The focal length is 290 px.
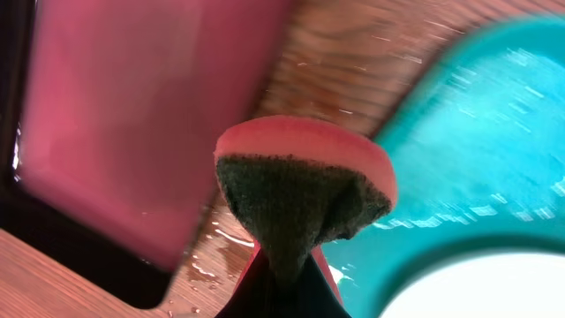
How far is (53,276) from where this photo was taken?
0.966 feet

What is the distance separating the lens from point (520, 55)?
0.496 ft

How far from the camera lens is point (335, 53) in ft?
0.571

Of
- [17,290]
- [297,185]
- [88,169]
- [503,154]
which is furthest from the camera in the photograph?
[17,290]

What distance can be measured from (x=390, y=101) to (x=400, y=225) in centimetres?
8.4

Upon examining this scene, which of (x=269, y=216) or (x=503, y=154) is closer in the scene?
(x=269, y=216)

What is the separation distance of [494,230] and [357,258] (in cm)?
9.0

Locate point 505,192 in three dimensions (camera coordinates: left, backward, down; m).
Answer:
(-0.136, -0.174, 0.020)

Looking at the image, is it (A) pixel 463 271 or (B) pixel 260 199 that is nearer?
(B) pixel 260 199

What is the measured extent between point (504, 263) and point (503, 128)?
0.091 m

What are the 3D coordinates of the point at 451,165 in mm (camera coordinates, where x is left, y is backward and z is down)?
(-104, -176, 3)

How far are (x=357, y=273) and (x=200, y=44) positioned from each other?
194 mm

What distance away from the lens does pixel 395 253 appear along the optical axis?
201mm

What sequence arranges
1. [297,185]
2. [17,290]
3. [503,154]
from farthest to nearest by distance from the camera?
[17,290] > [503,154] > [297,185]

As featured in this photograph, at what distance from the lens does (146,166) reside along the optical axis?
0.223m

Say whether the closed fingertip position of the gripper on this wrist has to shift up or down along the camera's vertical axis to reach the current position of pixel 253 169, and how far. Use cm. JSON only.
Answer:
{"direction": "up", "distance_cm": 3.1}

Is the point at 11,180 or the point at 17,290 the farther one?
the point at 17,290

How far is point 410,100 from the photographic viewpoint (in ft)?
0.566

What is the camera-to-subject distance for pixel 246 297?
0.061 metres

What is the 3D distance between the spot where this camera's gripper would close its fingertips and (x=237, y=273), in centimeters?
16.1

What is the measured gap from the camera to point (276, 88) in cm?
18.8

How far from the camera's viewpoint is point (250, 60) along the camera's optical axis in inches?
7.16

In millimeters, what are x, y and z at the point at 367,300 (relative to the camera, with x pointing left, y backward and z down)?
(-64, -218, 107)

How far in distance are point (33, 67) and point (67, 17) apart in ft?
0.169

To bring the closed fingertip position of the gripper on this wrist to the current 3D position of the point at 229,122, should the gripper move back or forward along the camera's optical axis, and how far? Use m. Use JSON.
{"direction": "forward", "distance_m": 0.102}

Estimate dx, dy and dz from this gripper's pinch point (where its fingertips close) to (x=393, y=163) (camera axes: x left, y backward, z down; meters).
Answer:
(-0.071, -0.088, -0.031)
